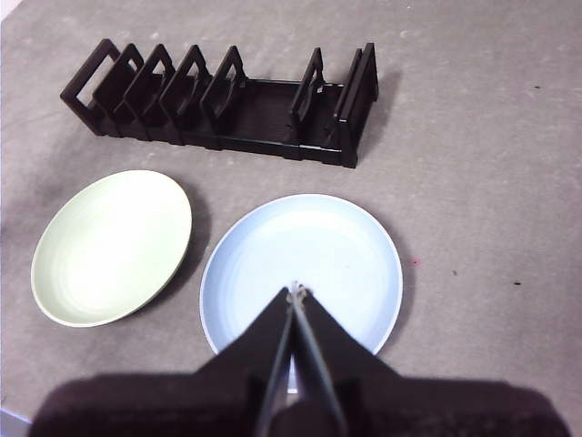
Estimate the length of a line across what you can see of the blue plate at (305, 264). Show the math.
Physical span ≈ 20.3 cm
Edges: (204, 274), (402, 274)
Apparent span = 402 - 204 = 198 px
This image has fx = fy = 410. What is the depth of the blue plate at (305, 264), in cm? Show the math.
Depth = focal length × physical span / apparent span = 410 × 20.3 / 198 = 42.0 cm
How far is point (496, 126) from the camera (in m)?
0.46
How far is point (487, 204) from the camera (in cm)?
41.6
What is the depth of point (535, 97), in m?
0.47
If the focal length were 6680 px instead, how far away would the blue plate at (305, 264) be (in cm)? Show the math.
Depth = focal length × physical span / apparent span = 6680 × 20.3 / 198 = 684.9 cm
